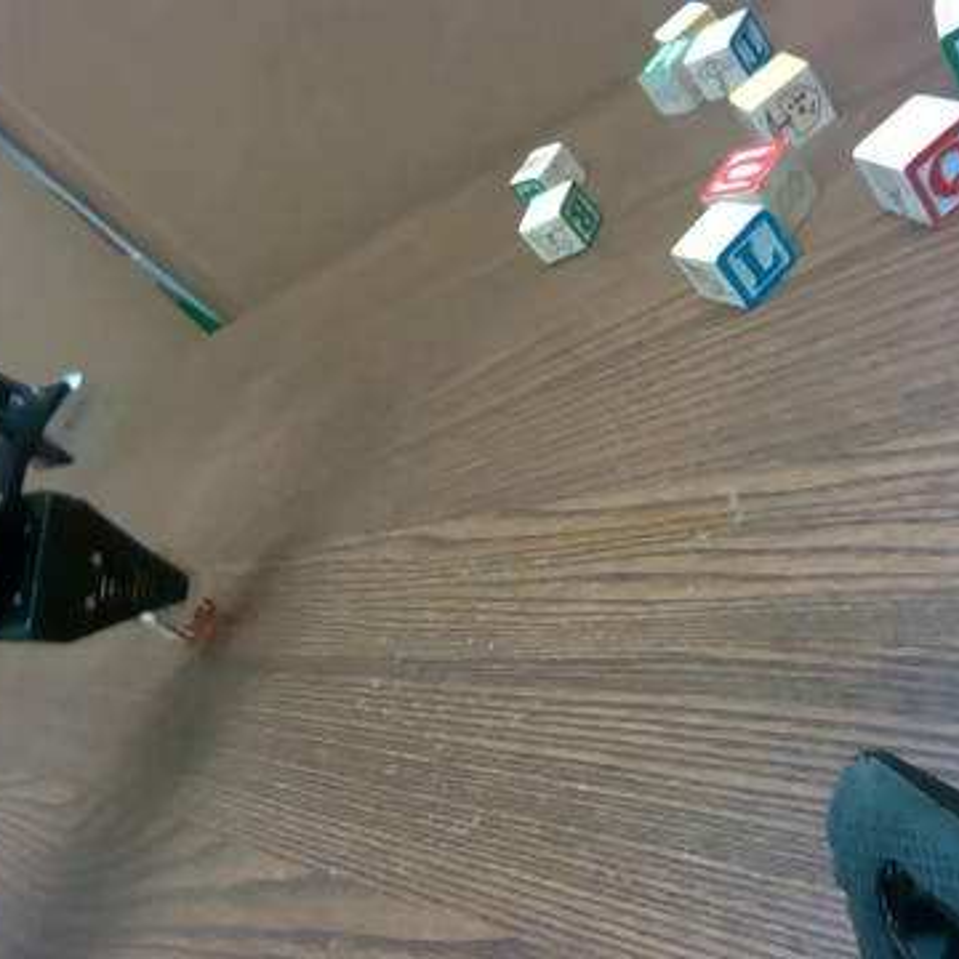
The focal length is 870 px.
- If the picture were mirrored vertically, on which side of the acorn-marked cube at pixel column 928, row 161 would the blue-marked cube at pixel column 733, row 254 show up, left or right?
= left
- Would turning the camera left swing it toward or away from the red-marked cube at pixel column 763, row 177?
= away from
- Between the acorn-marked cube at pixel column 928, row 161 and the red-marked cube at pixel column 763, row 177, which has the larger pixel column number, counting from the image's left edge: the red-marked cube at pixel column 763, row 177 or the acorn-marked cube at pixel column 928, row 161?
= the acorn-marked cube
